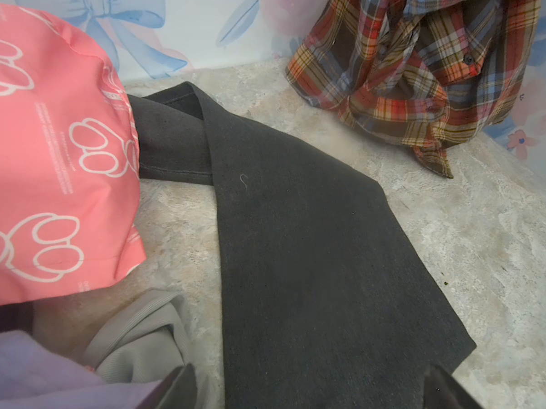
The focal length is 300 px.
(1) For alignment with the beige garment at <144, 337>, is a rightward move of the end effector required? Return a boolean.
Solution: False
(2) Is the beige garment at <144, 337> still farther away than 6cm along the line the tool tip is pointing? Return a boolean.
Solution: True
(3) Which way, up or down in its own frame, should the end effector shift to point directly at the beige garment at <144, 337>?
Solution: Down
